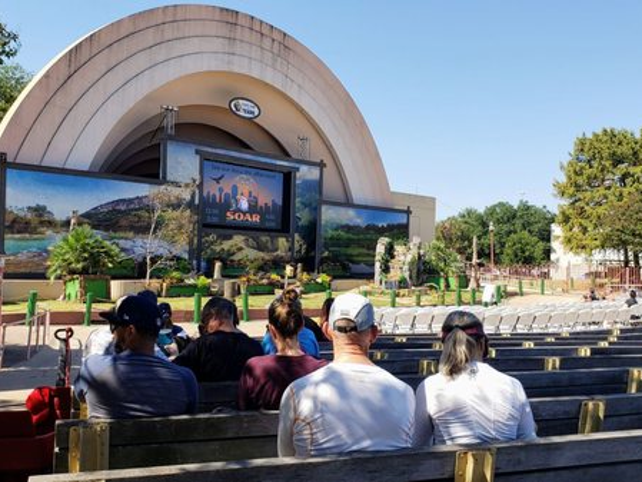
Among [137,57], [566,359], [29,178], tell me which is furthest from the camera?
[137,57]

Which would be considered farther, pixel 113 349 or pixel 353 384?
pixel 113 349

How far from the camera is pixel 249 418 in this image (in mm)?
2902

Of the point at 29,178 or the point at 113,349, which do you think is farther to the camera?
the point at 29,178

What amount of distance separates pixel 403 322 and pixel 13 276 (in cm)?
1757

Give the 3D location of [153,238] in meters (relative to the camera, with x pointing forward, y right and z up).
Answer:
(29.94, -8.10, 0.14)

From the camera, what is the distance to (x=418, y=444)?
9.56 ft

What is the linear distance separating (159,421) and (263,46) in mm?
36499

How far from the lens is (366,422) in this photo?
2454mm

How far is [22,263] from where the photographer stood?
1002 inches

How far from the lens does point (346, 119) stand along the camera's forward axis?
139 feet

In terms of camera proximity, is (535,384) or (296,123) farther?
(296,123)

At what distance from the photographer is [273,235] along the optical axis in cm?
3706

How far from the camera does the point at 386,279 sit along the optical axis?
34215 mm

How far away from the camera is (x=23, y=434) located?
4282 mm

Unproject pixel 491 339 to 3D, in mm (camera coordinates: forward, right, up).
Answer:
(9140, 2491, -1445)

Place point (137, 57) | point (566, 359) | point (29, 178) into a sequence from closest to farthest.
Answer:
point (566, 359) < point (29, 178) < point (137, 57)

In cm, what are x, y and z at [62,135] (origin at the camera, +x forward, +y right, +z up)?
(2893, -1213, 496)

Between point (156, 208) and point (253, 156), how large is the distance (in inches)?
303

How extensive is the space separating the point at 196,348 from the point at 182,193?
27.6 meters

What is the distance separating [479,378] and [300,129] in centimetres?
3857

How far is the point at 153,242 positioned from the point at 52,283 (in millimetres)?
5726

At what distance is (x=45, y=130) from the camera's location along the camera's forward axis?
2837 centimetres
